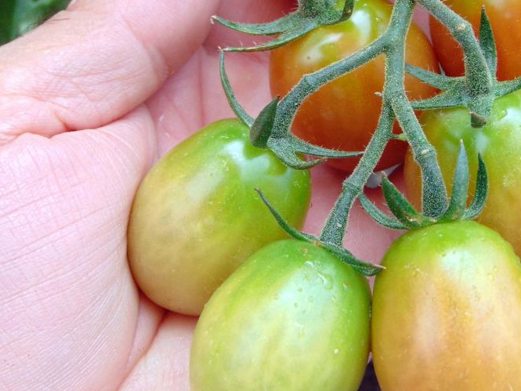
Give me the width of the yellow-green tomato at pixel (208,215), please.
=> 26 millimeters
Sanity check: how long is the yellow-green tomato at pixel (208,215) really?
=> 37 millimeters
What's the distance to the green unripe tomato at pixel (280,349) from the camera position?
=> 219 millimeters
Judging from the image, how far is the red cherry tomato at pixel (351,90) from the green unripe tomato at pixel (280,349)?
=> 57 millimeters
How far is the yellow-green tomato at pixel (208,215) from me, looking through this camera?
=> 246 millimeters
